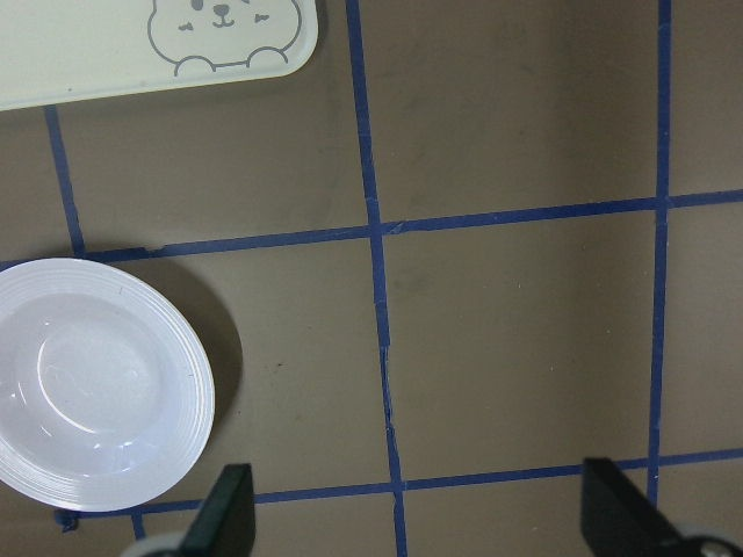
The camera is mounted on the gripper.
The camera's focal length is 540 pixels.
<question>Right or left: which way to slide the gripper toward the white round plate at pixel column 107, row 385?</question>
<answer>The lateral correction needed for the white round plate at pixel column 107, row 385 is to the left.</answer>
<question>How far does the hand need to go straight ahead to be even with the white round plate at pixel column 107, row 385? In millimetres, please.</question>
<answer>Moving straight along its axis, the tool tip reaches the level of the white round plate at pixel column 107, row 385 after 305 millimetres.</answer>
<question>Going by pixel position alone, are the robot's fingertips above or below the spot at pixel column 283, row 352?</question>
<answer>The robot's fingertips appear below the spot at pixel column 283, row 352 in the camera image.</answer>
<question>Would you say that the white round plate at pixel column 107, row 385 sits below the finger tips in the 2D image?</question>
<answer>No.</answer>
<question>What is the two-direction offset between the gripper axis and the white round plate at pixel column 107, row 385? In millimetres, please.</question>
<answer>Aligning the claw with the white round plate at pixel column 107, row 385 in the end effector's frame takes 246 millimetres to the left and 64 millimetres down.</answer>
